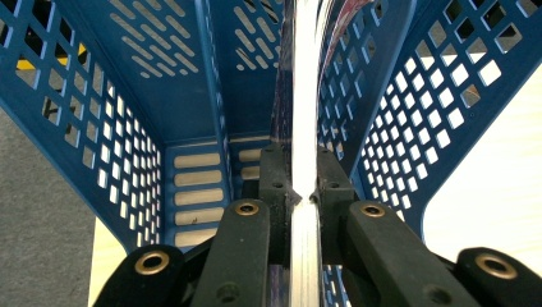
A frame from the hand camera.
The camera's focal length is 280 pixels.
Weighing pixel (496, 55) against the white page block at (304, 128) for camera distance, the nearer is the white page block at (304, 128).
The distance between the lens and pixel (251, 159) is 364 millimetres.
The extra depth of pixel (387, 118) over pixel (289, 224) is 210 millimetres.
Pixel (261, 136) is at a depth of 372 millimetres.
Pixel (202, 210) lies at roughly 331 millimetres from the camera.
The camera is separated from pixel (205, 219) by 327 millimetres.
